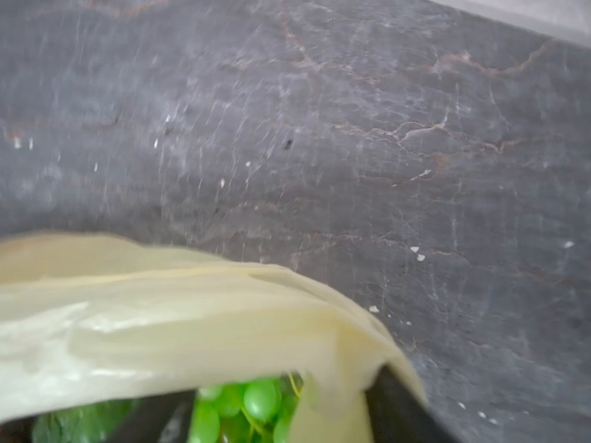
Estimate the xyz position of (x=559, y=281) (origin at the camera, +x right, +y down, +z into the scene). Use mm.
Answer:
(192, 41, 193)

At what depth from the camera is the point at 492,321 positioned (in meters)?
0.189

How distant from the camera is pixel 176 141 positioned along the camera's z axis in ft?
0.717

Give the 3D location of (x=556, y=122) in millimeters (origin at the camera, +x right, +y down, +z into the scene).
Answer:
(211, -75, 215)

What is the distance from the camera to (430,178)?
0.683ft

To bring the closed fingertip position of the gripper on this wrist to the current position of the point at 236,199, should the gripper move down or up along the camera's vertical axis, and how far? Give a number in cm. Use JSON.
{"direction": "up", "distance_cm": 6.8}

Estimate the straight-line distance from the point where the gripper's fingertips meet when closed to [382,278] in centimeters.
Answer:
12.5

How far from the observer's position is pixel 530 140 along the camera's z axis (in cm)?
21.2

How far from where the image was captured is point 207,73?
23.0cm

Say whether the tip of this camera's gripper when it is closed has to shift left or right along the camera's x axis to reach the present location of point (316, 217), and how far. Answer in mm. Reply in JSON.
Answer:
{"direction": "right", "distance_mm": 23}

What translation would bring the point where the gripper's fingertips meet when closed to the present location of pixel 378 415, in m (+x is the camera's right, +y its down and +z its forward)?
(0.032, 0.007, -0.014)

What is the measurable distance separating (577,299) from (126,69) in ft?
1.365

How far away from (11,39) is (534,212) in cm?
51.4

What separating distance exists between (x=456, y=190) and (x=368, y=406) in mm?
181

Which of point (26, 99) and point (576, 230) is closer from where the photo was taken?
point (576, 230)

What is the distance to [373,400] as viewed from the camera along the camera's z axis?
82mm

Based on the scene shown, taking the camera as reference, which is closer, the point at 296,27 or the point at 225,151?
the point at 225,151

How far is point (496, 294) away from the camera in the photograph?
19.2cm

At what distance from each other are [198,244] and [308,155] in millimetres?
116

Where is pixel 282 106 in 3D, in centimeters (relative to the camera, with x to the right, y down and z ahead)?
(-1.2, -9.7, 22.3)

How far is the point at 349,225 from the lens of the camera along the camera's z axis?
20.3cm

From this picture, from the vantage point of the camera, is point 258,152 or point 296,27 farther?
point 296,27

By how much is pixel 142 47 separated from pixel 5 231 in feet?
0.667

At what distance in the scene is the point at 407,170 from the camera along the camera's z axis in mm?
210

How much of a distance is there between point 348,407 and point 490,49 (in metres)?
0.288
